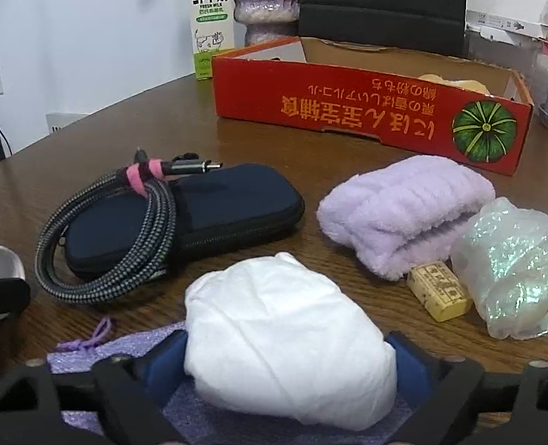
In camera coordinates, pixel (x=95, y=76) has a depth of 0.958 meters.
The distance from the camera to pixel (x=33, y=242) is 0.237 meters.
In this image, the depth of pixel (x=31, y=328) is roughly 0.171 meters.
